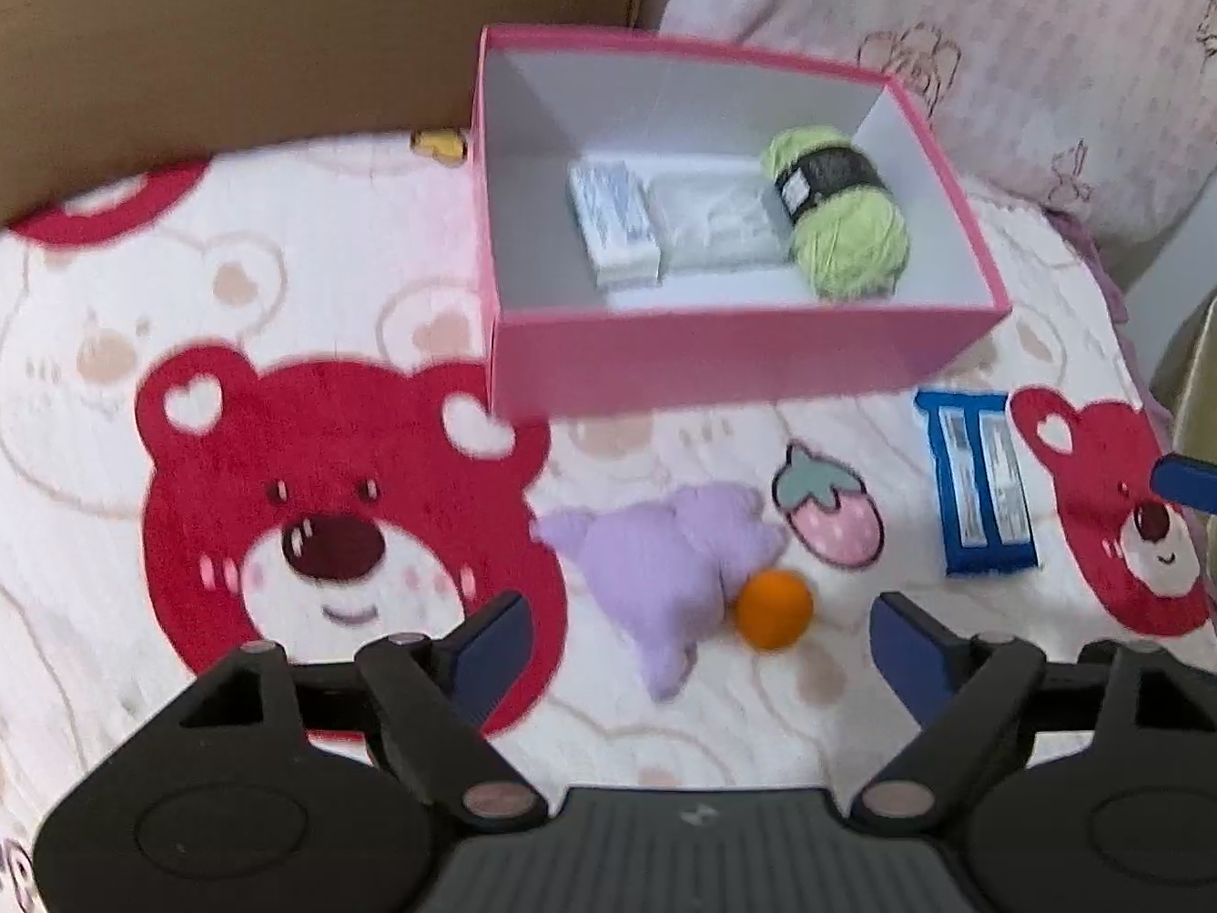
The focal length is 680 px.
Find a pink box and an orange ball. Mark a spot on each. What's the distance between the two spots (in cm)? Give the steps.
Pink box: at (734, 348), depth: about 33.5 cm
Orange ball: at (775, 607), depth: about 33.5 cm
Gap across the image: about 13.2 cm
Depth gap = 33.5 - 33.5 = 0.0 cm
Distance = sqrt(gap across the image^2 + depth gap^2) = sqrt(13.2^2 + 0.0^2) = 13.2 cm
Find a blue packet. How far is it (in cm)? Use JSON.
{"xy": [979, 484], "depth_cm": 42.6}
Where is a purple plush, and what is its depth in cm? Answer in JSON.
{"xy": [661, 566], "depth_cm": 32.7}
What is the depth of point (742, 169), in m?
0.484
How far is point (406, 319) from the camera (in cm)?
36.9
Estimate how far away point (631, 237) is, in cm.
40.5
